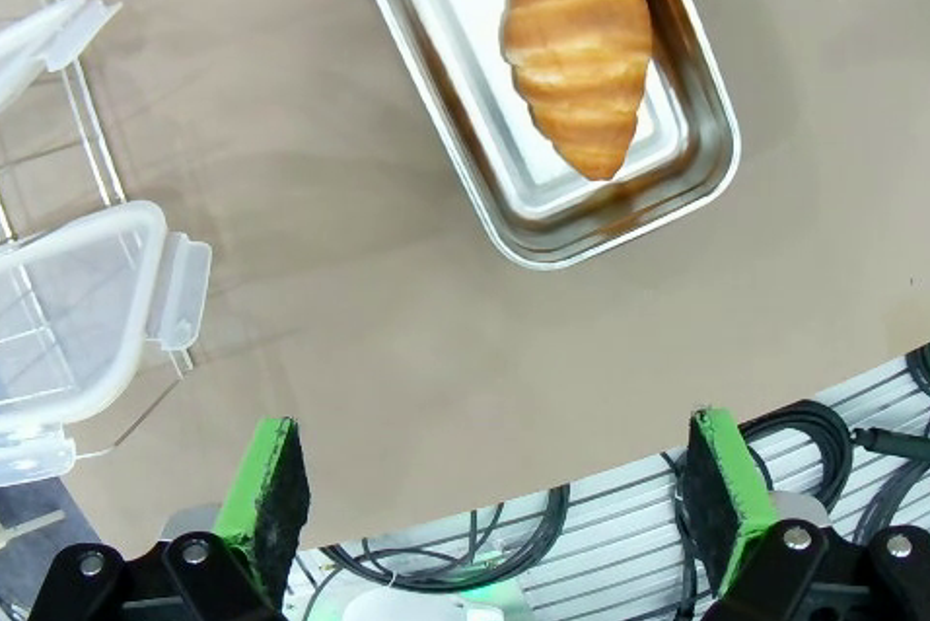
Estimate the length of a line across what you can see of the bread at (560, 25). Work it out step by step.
Real size ~ 6.8 cm
Edge pixels: (506, 15), (650, 42)
Apparent size = sqrt((650 - 506)**2 + (42 - 15)**2) = 147 px
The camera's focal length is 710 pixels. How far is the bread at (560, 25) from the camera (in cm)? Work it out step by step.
Distance = focal length * real size / apparent size = 710 * 6.8 / 147 = 32.8 cm
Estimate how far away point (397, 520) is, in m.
0.437
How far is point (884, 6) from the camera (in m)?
0.345
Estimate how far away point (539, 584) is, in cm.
62.3
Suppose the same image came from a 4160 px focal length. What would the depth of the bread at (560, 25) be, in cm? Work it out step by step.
Distance = focal length * real size / apparent size = 4160 * 6.8 / 147 = 192.4 cm
